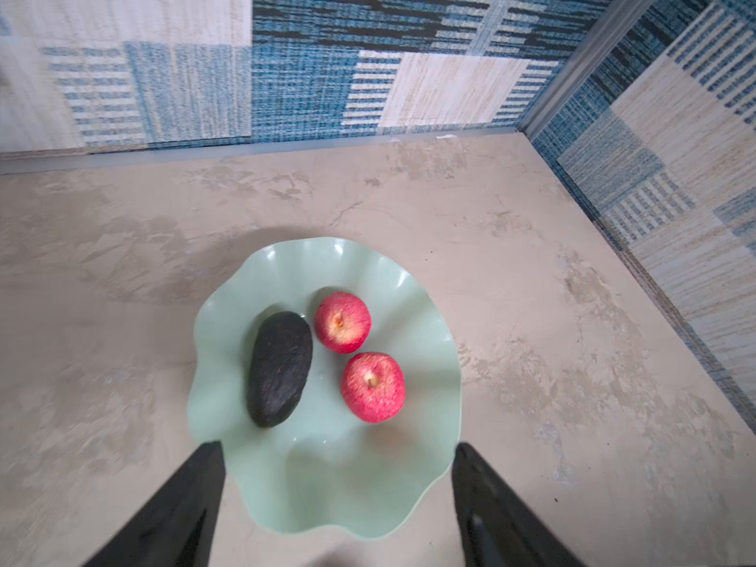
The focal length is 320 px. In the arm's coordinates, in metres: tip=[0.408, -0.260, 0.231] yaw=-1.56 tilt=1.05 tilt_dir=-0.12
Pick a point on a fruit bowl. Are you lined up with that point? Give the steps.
Fruit bowl: at (322, 470)
Where the gripper would land, going straight down: (279, 486)
Error right in the picture ≈ 0.039 m
Error up in the picture ≈ 0.012 m
Picture right, in the arm's axes = (cos(yaw), sin(yaw)) = (cos(-1.56), sin(-1.56)) = (0.011, -1.000)
Picture up, in the arm's axes = (-sin(yaw), cos(yaw)) = (1.000, 0.011)
Move = error right · picture right + error up · picture up = 0.039 · (0.011, -1.000) + 0.012 · (1.000, 0.011) = (0.012, -0.039) m
New position = tip + move = (0.408, -0.260) + (0.012, -0.039) = (0.420, -0.299) m
Distance to move = √(0.012² + (-0.039)²) = 0.041 m
Lined up (within 0.02 m)? 0.041 ≥ 0.02, so no
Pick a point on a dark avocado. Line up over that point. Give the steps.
Dark avocado: at (281, 356)
Where the gripper would land, going straight down: (279, 486)
Error right in the picture ≈ -0.007 m
Error up in the picture ≈ 0.087 m
Picture right, in the arm's axes = (cos(yaw), sin(yaw)) = (cos(-1.56), sin(-1.56)) = (0.011, -1.000)
Picture up, in the arm's axes = (-sin(yaw), cos(yaw)) = (1.000, 0.011)
Move = error right · picture right + error up · picture up = -0.007 · (0.011, -1.000) + 0.087 · (1.000, 0.011) = (0.087, 0.008) m
New position = tip + move = (0.408, -0.260) + (0.087, 0.008) = (0.495, -0.252) m
Distance to move = √(0.087² + 0.008²) = 0.087 m
Lined up to begin with (within 0.02 m)? 0.087 ≥ 0.02, so no
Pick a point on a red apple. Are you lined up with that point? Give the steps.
Red apple: at (374, 378)
Where the gripper would land, going straight down: (279, 486)
Error right in the picture ≈ 0.075 m
Error up in the picture ≈ 0.075 m
Picture right, in the arm's axes = (cos(yaw), sin(yaw)) = (cos(-1.56), sin(-1.56)) = (0.011, -1.000)
Picture up, in the arm's axes = (-sin(yaw), cos(yaw)) = (1.000, 0.011)
Move = error right · picture right + error up · picture up = 0.075 · (0.011, -1.000) + 0.075 · (1.000, 0.011) = (0.076, -0.074) m
New position = tip + move = (0.408, -0.260) + (0.076, -0.074) = (0.484, -0.334) m
Distance to move = √(0.076² + (-0.074)²) = 0.106 m
Lined up (within 0.02 m)? 0.106 ≥ 0.02, so no
